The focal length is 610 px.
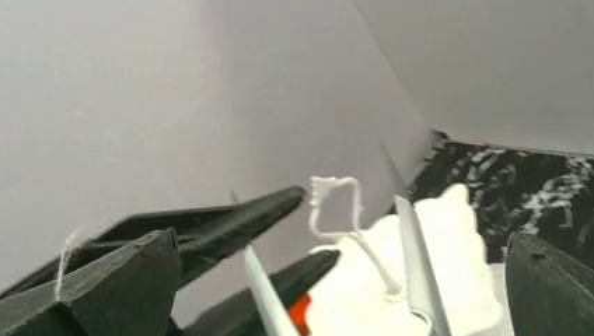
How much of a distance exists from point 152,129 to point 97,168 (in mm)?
83

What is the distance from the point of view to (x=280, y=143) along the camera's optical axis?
0.916 metres

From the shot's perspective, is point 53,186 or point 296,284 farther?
point 53,186

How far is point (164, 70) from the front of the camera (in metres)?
0.811

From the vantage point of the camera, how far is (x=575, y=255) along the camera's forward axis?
0.691m

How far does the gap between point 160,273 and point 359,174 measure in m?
0.877

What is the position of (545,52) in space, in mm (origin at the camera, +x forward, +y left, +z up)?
(764, -326, 152)

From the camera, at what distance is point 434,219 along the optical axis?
1.546 ft

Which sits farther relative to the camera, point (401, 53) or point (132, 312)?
point (401, 53)

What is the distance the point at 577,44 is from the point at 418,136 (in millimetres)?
385

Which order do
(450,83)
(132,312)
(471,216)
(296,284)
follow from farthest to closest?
(450,83) > (471,216) > (296,284) > (132,312)

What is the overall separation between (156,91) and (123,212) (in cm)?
15.9

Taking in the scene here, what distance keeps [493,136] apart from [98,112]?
58.7 cm

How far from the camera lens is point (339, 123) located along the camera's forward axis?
0.971m

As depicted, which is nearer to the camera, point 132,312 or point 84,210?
point 132,312

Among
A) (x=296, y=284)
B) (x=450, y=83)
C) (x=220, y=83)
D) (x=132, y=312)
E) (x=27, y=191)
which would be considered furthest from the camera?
(x=450, y=83)

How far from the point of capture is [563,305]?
98 millimetres

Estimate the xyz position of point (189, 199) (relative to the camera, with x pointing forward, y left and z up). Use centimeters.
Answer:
(85.0, 14.2, -4.3)

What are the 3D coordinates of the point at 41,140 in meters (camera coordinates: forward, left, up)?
(0.744, 0.293, 0.031)

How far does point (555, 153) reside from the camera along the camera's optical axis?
2.759 ft

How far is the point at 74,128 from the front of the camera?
2.501 ft

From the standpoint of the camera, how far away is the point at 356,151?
0.994m

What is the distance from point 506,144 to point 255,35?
416 mm
